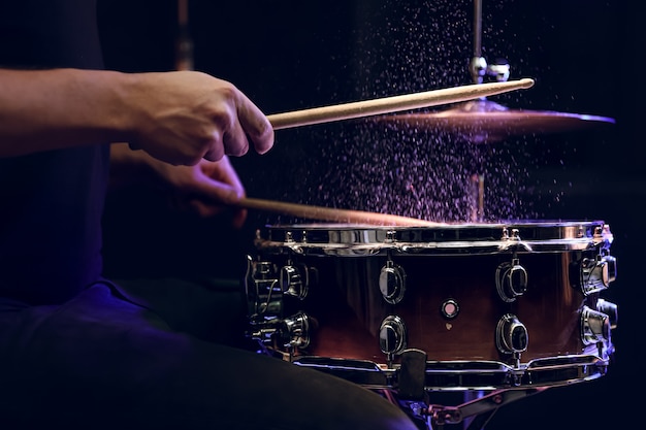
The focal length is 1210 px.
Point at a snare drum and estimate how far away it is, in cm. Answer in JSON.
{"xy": [437, 302], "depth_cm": 128.1}
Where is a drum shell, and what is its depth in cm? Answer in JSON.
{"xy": [425, 298], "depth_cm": 128.3}
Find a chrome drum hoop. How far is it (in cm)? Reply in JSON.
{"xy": [431, 239], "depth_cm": 126.6}
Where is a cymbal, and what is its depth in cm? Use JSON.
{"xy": [492, 122], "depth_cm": 148.7}
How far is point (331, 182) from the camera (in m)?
1.818
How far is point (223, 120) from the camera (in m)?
1.204
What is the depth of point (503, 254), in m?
1.278
